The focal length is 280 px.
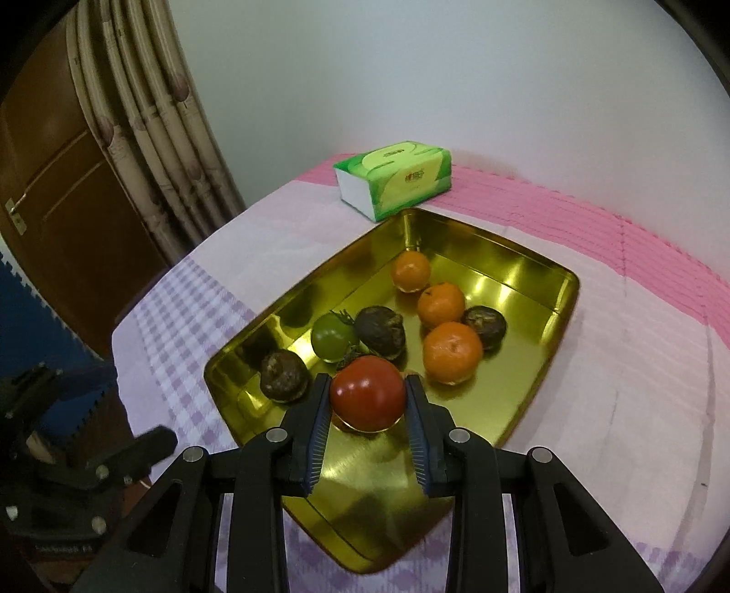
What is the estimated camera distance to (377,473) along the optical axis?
0.523ft

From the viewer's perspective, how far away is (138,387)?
0.781 ft

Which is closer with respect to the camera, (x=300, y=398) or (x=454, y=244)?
(x=300, y=398)

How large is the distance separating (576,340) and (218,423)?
0.306 meters

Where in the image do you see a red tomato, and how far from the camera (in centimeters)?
[367, 393], 10.2 centimeters

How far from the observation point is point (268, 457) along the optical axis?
0.067m

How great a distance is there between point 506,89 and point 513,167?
130 mm

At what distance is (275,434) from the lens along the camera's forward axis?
7.7 centimetres

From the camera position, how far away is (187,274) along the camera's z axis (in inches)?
14.13

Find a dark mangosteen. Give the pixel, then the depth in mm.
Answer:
[380, 329], 196 mm

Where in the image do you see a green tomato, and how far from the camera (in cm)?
(334, 336), 20.5 cm

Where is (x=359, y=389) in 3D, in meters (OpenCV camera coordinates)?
(-0.002, 0.030, 0.102)

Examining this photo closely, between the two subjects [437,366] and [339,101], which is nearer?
[437,366]

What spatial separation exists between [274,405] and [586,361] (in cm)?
25.0

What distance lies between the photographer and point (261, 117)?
63.5cm

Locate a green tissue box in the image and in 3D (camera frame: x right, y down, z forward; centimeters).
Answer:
[393,177], at (3.4, -16.0, 31.6)

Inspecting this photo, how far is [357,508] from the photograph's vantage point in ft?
0.474

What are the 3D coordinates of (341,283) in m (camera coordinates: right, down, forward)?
(-0.022, -0.023, 0.253)

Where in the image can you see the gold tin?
(528,393)

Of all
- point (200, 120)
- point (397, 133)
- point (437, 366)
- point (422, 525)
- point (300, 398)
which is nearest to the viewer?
point (422, 525)

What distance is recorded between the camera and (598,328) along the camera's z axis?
0.186 m

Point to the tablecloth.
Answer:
[629, 255]

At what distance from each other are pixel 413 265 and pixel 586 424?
0.626ft
